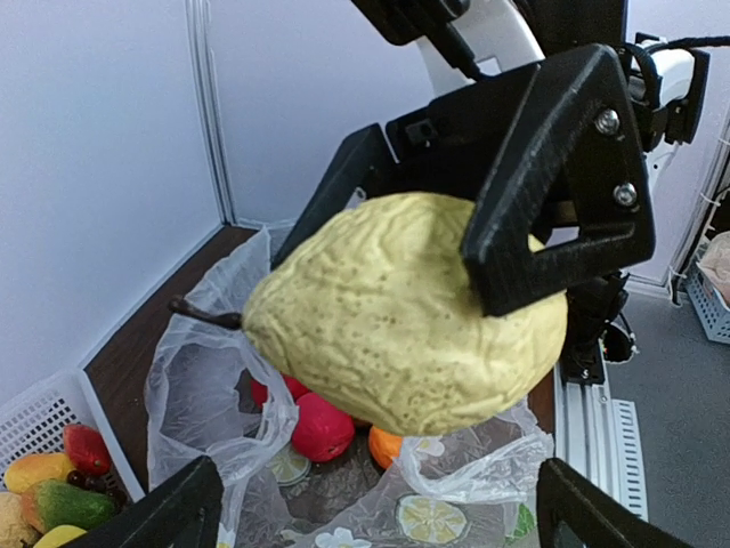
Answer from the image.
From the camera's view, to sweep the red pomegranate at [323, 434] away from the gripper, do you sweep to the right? no
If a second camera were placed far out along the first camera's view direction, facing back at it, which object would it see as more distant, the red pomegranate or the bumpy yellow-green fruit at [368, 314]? the bumpy yellow-green fruit
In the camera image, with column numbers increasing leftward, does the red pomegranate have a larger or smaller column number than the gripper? larger
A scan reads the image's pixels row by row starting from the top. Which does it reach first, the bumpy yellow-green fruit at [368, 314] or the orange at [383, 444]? the bumpy yellow-green fruit
